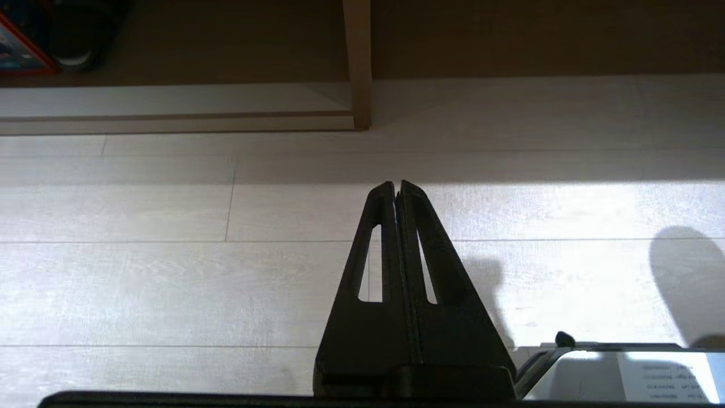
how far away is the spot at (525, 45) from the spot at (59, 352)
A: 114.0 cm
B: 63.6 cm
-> A
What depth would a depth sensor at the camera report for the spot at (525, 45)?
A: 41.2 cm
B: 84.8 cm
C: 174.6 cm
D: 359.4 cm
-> B
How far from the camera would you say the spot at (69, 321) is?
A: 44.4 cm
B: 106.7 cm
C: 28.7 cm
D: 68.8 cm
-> D
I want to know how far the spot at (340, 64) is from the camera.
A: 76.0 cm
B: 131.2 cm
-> A
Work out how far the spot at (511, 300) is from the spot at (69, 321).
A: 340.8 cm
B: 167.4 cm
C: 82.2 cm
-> C
